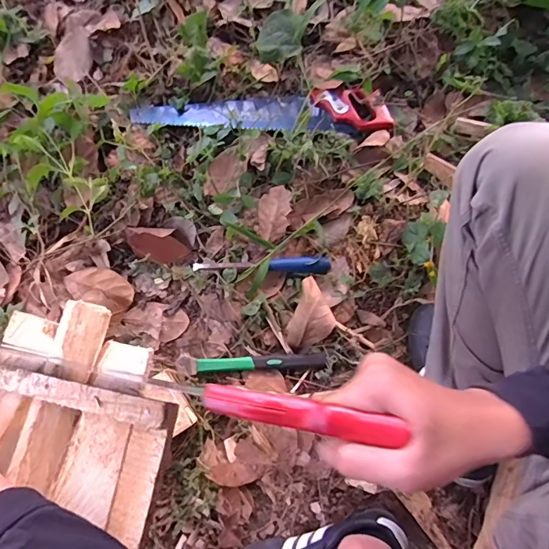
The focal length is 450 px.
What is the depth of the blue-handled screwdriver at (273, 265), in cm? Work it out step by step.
Opposite edges: (191, 265), (331, 265)
Physical size across the view: about 23.6 cm
Apparent size = 331 - 191 = 140 px
Depth = focal length * physical size / apparent size = 450 * 23.6 / 140 = 75.9 cm
